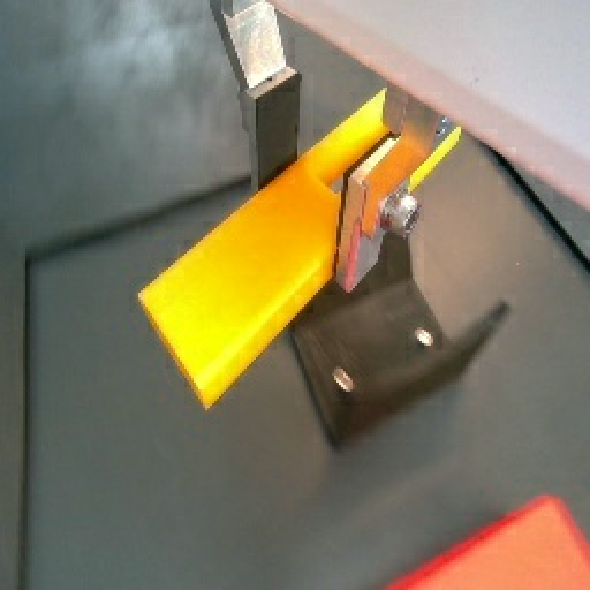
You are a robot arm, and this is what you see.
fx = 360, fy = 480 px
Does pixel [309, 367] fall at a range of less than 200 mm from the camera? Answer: Nope.
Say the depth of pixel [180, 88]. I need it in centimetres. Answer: 34.8
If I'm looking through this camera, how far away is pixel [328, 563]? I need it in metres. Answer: 0.232
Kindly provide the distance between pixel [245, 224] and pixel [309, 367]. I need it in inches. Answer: 6.3
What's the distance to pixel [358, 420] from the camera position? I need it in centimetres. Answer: 24.0
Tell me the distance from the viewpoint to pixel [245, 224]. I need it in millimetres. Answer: 141
